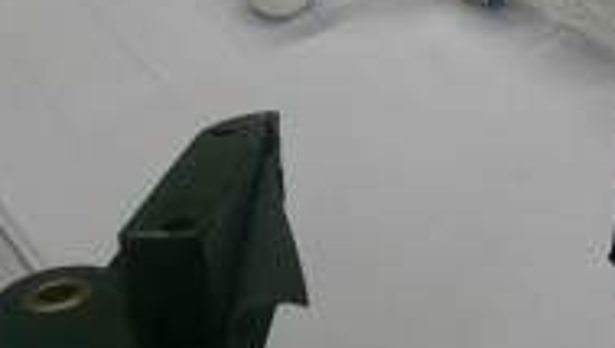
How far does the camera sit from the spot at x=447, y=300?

7.5 inches

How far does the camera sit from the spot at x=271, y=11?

9.7 inches

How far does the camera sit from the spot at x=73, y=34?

9.6 inches

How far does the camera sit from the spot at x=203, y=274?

3.1 inches

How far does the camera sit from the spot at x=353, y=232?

8.0 inches

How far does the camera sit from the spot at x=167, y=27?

9.8 inches

